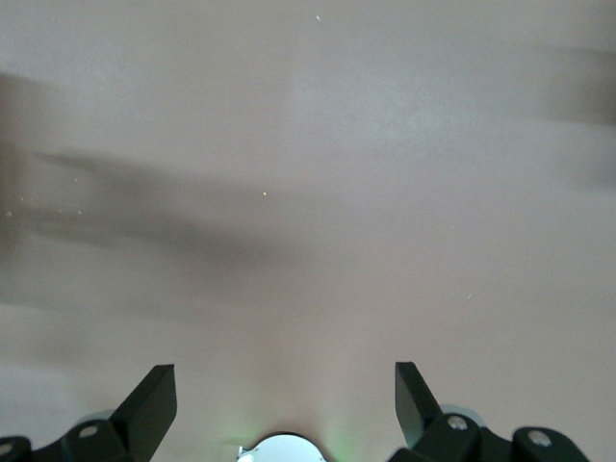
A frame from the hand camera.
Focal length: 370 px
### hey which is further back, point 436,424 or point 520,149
It's point 520,149.

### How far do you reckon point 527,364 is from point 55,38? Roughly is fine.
It comes to 38 inches.

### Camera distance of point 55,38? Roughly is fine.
It's roughly 22 inches from the lens.

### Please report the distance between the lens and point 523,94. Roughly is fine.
About 22 inches.

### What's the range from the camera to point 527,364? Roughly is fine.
26 inches or so.

